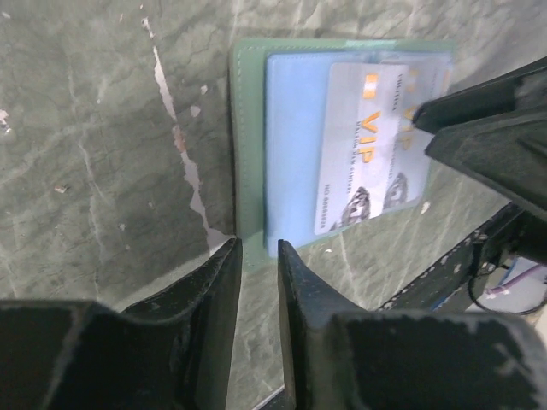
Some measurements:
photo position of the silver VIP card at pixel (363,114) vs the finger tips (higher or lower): Higher.
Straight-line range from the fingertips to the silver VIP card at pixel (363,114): 3in.
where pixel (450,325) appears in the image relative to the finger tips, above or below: Below.
